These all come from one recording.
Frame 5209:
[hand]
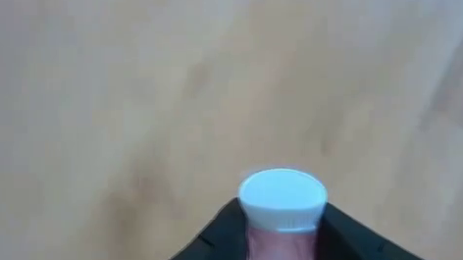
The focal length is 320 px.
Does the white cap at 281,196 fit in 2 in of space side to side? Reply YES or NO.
YES.

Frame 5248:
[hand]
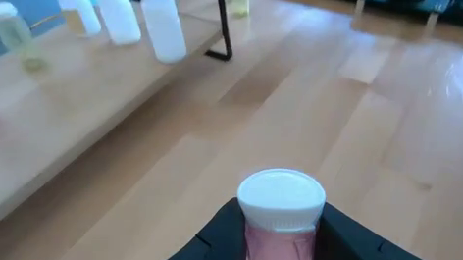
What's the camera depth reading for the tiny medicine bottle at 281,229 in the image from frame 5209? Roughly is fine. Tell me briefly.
Roughly 4 in.

